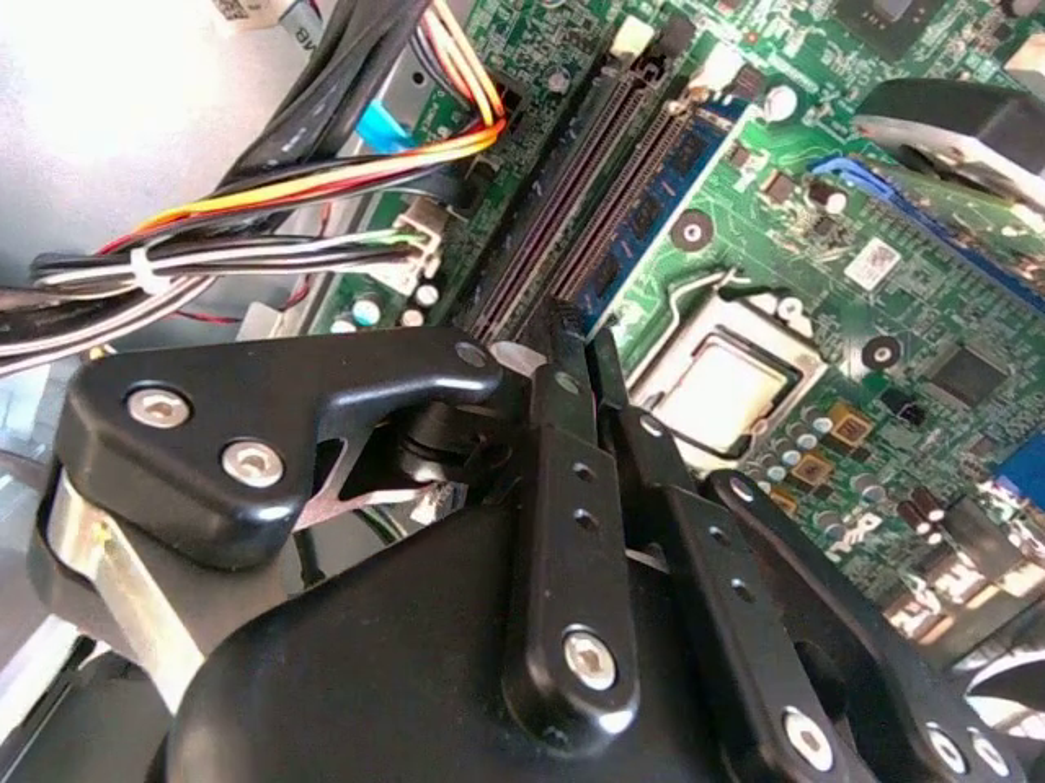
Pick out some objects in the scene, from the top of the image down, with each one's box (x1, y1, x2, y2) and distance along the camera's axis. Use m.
green motherboard: [425, 0, 1045, 659]; 0.203 m
bundled power cable: [0, 0, 506, 375]; 0.129 m
blue RAM stick: [571, 98, 748, 331]; 0.155 m
white cable tie: [129, 248, 171, 295]; 0.129 m

